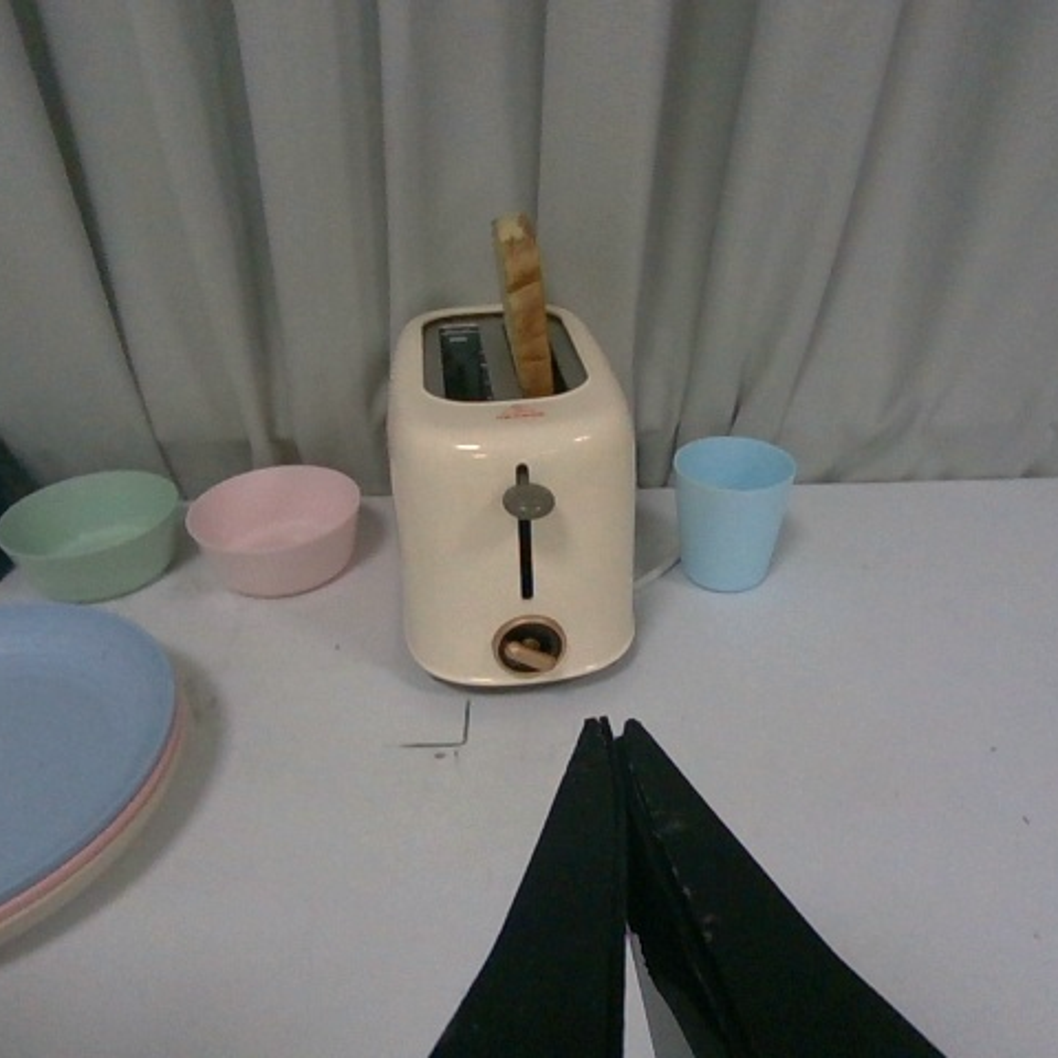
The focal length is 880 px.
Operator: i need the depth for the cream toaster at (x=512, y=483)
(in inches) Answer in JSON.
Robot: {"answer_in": 16.7}
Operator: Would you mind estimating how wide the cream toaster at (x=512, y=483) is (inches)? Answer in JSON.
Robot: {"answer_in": 4.8}
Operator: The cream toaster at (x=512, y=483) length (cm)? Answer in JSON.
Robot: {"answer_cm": 18.8}
